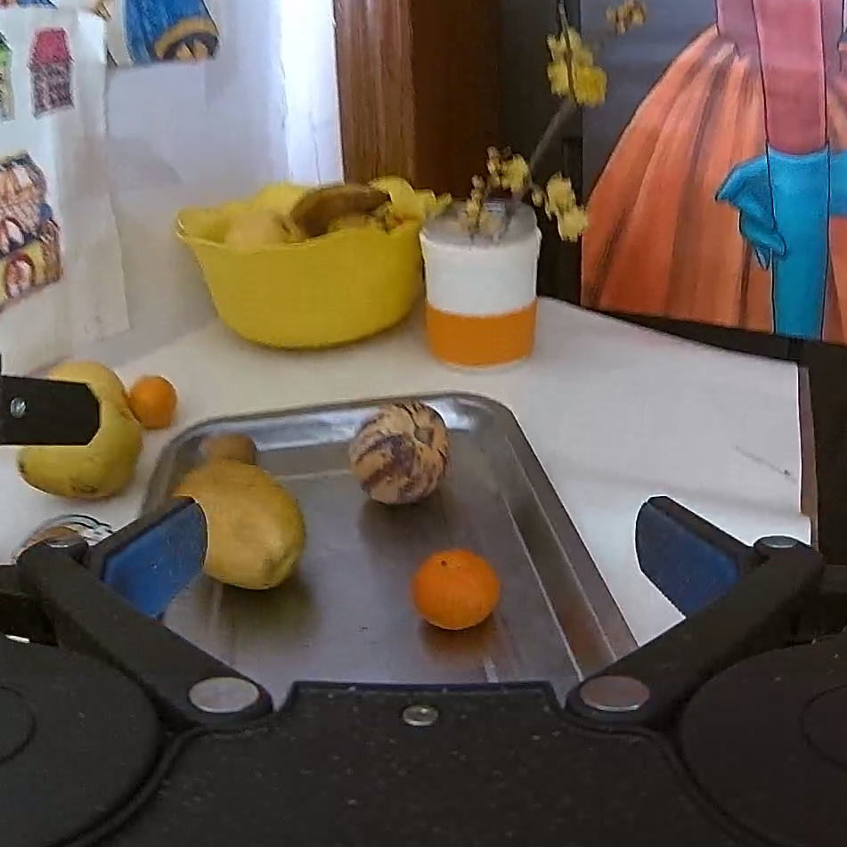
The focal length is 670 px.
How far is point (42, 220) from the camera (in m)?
0.41
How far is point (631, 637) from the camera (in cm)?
22.4
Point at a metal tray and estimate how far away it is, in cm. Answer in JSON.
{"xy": [341, 618], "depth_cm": 26.2}
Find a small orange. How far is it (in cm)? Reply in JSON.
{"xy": [455, 586], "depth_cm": 24.6}
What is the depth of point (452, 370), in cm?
47.2
